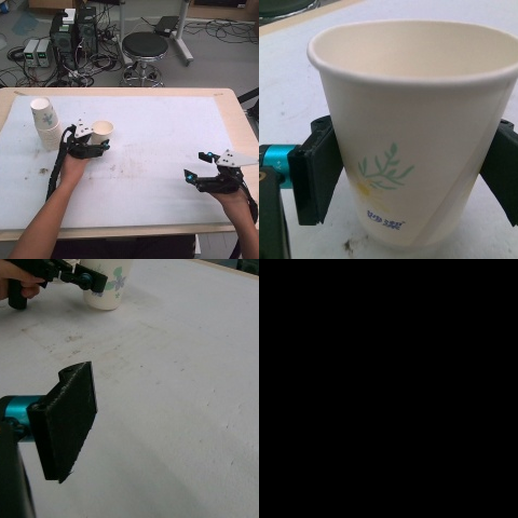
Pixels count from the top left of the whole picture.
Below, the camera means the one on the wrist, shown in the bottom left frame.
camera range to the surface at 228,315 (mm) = 311
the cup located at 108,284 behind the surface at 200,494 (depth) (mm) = 162
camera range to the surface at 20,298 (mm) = 339
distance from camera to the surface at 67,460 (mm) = 86
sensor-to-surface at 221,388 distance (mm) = 217
